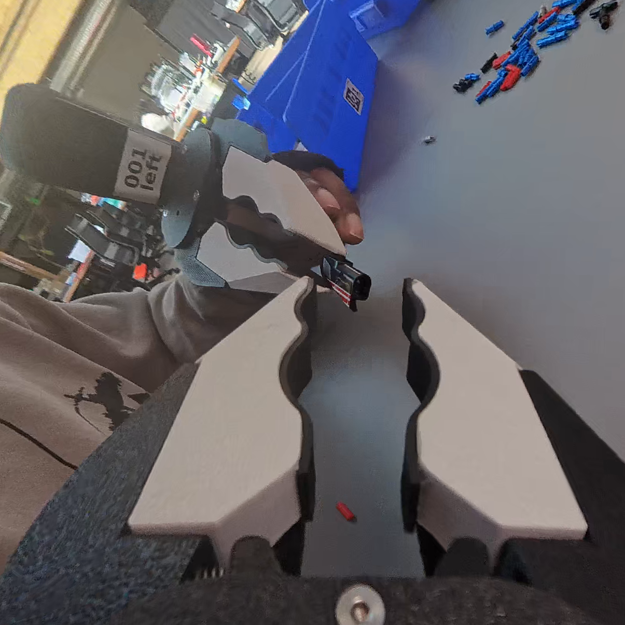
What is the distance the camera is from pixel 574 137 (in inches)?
9.17

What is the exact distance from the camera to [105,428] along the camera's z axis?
334 mm

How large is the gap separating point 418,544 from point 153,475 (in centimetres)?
17.3

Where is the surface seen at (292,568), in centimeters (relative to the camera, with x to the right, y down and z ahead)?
(-1.0, 15.8, 25.8)

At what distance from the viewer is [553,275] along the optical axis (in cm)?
20.3

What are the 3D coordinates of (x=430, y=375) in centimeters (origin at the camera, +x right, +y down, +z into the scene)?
(2.8, 1.4, 9.4)

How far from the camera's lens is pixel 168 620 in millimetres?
51

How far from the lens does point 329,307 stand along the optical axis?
0.385m

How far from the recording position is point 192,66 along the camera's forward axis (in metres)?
4.266

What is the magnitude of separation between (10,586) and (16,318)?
383mm

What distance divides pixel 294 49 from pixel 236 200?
50.4 cm

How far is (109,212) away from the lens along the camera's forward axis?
527.6cm

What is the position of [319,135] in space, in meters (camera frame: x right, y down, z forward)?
(0.010, -0.177, 0.424)

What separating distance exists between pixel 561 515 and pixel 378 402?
213 mm

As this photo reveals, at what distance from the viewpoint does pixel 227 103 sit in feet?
8.575

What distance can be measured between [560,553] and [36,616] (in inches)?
2.75

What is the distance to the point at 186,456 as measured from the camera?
7.6cm
